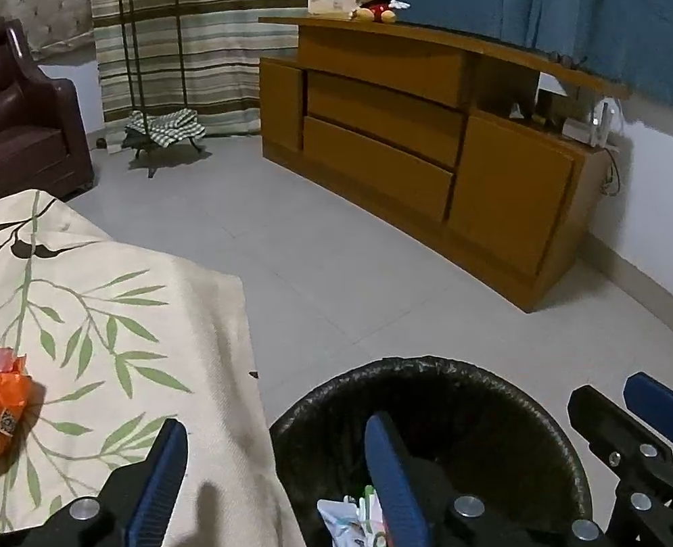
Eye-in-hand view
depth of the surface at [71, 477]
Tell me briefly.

It's roughly 0.12 m from the lens.

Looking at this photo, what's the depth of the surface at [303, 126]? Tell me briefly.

It's 1.57 m away.

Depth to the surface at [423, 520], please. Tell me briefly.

0.07 m or so.

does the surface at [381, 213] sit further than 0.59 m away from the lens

Yes

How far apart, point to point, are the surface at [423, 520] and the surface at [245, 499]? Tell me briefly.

Best guess: 0.08 m.

